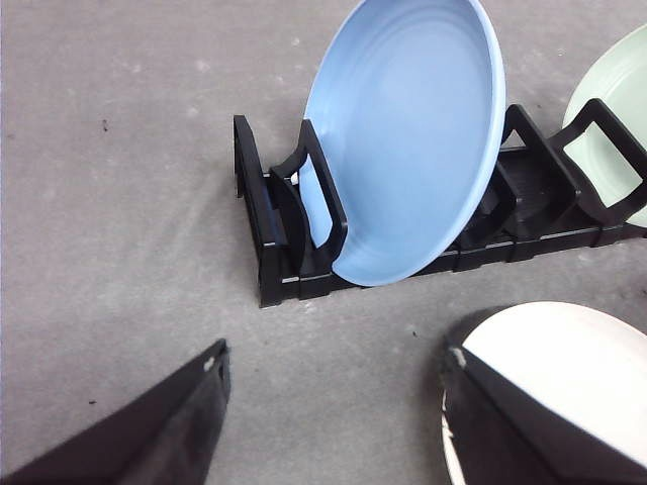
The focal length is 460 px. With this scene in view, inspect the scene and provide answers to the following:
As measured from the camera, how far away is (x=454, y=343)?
347mm

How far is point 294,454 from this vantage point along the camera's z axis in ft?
0.939

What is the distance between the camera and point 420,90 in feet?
1.012

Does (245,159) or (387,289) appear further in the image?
(387,289)

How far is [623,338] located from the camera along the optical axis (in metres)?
0.351

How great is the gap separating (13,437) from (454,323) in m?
0.298

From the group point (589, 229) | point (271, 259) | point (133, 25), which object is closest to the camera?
point (271, 259)

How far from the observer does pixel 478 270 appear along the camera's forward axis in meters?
0.390

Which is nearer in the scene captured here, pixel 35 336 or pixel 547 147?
pixel 35 336

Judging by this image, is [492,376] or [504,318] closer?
[492,376]

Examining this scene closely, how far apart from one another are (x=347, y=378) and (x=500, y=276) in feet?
0.537

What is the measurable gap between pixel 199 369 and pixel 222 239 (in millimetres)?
274

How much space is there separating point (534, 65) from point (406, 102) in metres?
0.347

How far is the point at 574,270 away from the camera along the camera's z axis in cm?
40.5

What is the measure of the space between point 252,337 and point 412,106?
0.643ft

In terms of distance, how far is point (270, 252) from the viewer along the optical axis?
28.4cm

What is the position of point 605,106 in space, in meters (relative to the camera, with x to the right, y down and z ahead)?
(0.240, -0.121, 0.413)

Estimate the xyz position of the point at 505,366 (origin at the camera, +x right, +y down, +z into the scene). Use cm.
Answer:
(12.3, 9.1, 33.5)

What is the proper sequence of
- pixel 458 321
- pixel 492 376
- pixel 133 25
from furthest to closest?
pixel 133 25 > pixel 458 321 > pixel 492 376

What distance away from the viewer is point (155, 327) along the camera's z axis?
0.318 metres

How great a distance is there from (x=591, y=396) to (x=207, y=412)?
0.326 m

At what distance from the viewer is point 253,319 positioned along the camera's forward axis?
13.11 inches

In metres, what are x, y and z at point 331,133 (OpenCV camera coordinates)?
(-0.005, -0.090, 0.384)
